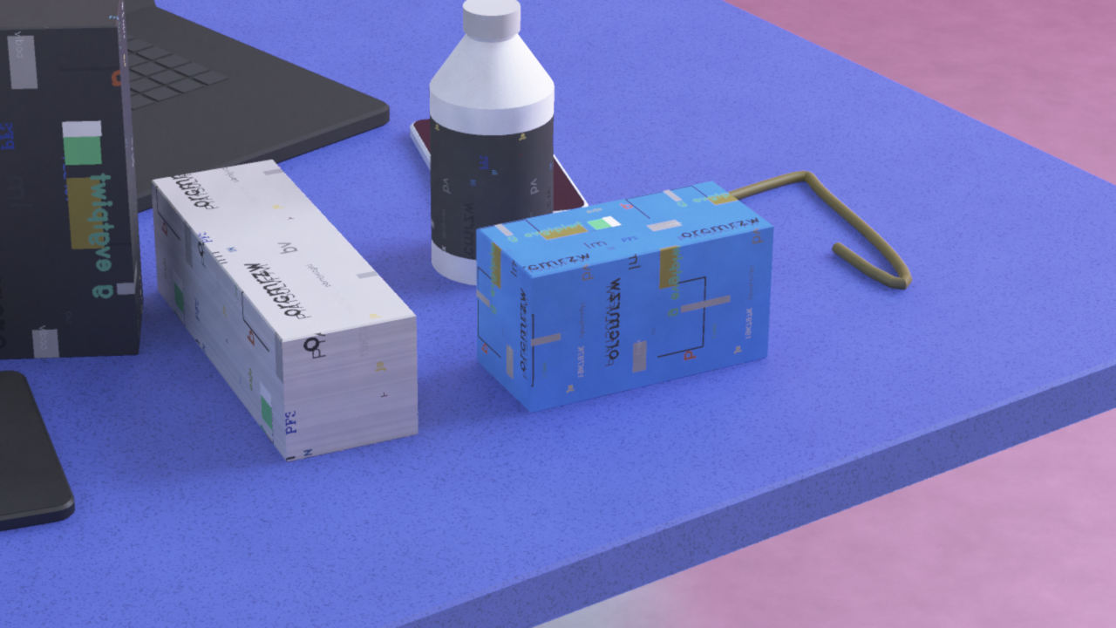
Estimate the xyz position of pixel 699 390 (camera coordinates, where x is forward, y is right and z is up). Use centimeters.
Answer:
(138.8, 7.1, -3.8)

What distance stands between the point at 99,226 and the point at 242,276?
0.277 feet

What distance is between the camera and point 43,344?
1.41 m

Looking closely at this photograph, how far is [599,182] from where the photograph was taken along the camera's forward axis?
161.4cm

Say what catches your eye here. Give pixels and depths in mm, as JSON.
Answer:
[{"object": "bottle", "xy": [487, 136], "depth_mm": 1452}]

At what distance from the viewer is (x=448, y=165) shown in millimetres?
1469

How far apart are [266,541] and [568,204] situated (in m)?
0.38

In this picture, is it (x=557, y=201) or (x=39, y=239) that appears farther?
(x=557, y=201)

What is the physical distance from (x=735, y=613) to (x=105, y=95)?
1.32 metres

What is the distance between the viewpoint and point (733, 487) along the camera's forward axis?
130.3cm

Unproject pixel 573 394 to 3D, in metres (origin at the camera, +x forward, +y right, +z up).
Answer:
(1.372, 0.008, -0.040)

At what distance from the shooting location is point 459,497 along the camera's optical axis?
1.29 meters

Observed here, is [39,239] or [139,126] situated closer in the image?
[39,239]

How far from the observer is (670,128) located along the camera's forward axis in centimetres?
168.7

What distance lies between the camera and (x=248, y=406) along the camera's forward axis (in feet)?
4.47

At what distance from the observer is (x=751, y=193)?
1595 millimetres

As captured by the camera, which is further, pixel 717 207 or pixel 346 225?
pixel 346 225

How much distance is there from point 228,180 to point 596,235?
20.8cm
